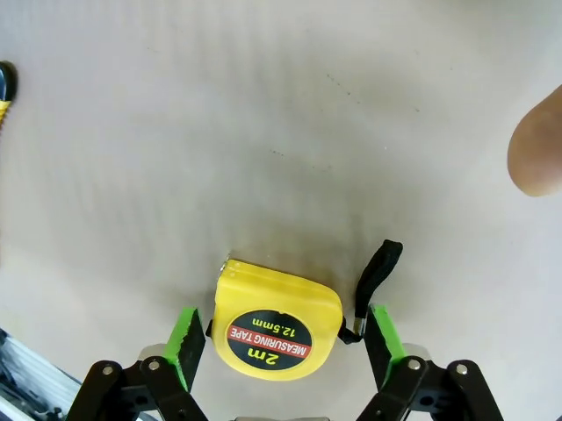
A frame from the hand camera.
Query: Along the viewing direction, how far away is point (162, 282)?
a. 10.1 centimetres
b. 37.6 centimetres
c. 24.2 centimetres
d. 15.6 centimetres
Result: d.
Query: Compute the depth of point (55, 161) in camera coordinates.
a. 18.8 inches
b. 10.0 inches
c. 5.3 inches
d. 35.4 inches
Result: c.
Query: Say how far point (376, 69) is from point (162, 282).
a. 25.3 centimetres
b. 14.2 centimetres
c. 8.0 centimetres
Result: b.
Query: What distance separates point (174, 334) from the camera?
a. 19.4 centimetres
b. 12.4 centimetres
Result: b.
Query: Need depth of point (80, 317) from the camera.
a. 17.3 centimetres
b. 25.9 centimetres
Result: a.
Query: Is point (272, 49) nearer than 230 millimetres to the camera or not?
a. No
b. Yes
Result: b.
